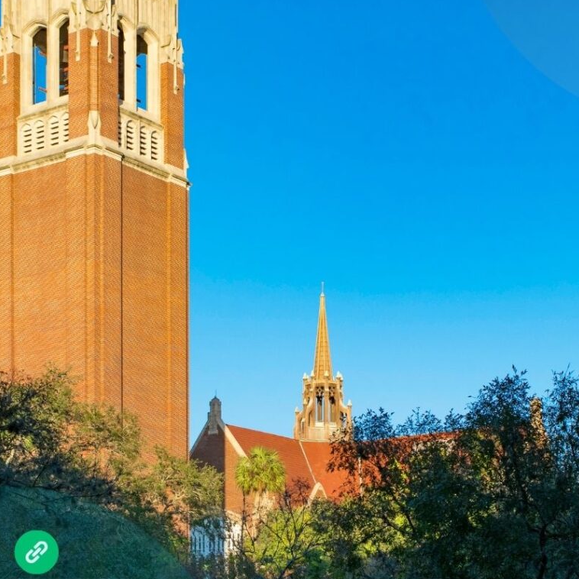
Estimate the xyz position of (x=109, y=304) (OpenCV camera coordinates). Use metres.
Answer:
(-8.72, 0.72, 69.46)

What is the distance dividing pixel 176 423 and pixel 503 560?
47.5 m

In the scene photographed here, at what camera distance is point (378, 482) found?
99.1 feet

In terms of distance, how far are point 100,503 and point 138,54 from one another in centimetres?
5218

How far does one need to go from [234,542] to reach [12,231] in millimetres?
32020

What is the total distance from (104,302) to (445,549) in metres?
44.6

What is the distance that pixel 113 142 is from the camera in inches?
2812

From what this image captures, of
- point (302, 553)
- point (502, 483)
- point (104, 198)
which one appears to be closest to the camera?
point (502, 483)

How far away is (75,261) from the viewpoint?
69.9 meters

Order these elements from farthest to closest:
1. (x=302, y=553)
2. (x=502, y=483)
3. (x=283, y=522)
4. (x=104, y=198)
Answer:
(x=104, y=198)
(x=283, y=522)
(x=302, y=553)
(x=502, y=483)

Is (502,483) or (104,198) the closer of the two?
(502,483)

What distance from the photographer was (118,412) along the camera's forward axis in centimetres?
6354

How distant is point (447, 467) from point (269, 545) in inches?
762

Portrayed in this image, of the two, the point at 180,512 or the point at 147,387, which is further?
the point at 147,387

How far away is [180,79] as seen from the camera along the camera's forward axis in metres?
77.8

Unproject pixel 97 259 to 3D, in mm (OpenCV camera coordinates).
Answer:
(-9283, -1458, 69248)

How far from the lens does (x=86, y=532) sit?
87.2 feet

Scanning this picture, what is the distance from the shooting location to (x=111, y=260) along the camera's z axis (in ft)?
230

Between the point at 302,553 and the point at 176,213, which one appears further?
the point at 176,213

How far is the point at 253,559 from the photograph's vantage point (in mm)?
49207

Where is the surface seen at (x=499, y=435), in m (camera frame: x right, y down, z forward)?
(3.97, 2.75, 27.15)

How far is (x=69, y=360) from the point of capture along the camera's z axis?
69.1 metres

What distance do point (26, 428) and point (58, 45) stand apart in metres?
51.4
